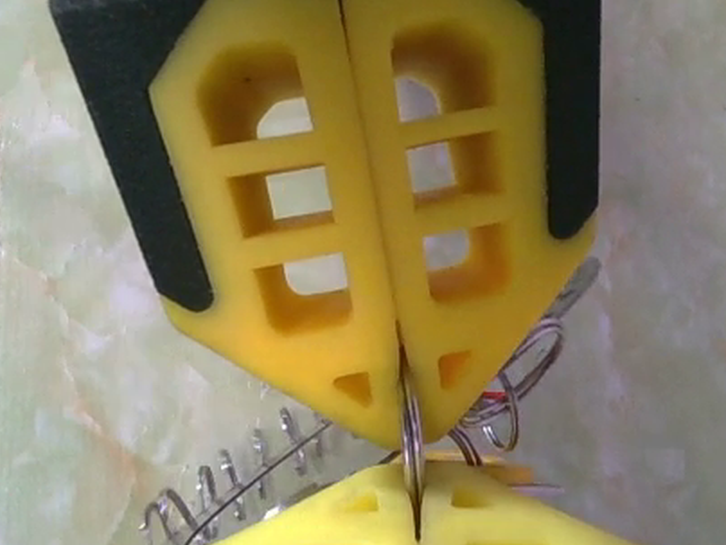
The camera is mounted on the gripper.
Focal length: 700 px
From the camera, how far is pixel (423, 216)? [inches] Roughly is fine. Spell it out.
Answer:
Three inches
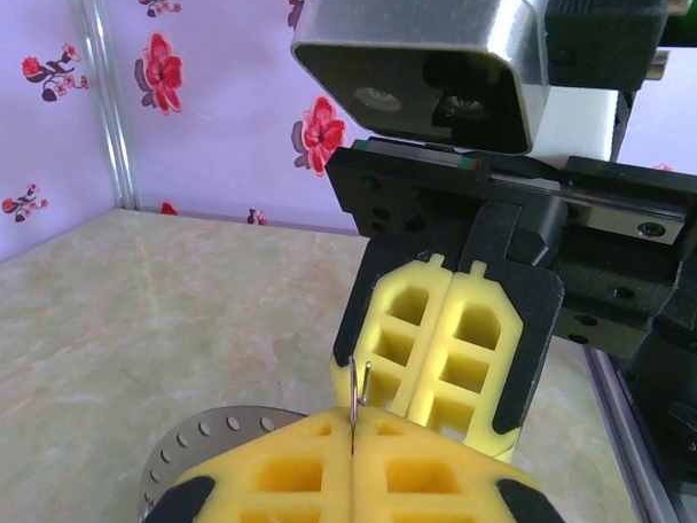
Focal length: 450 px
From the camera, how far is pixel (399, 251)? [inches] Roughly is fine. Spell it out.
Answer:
Five inches
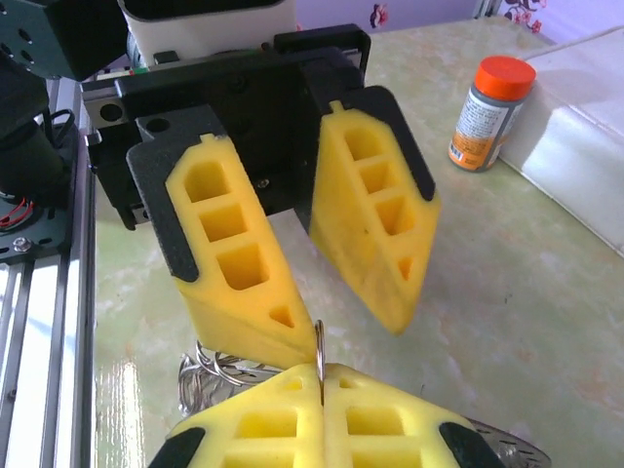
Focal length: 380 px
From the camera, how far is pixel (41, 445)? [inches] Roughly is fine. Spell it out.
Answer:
Ten inches
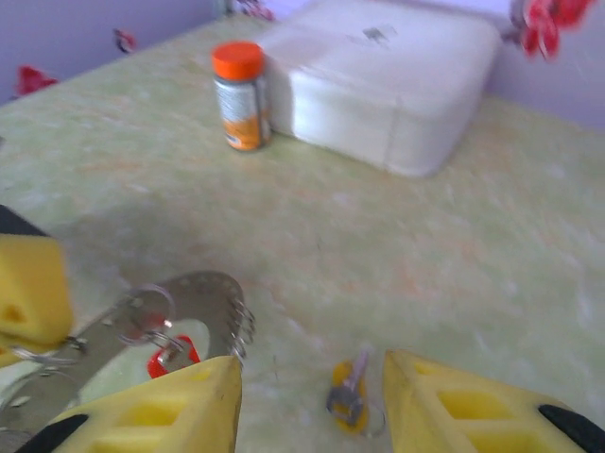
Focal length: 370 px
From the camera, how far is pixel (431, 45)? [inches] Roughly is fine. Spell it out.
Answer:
Sixteen inches
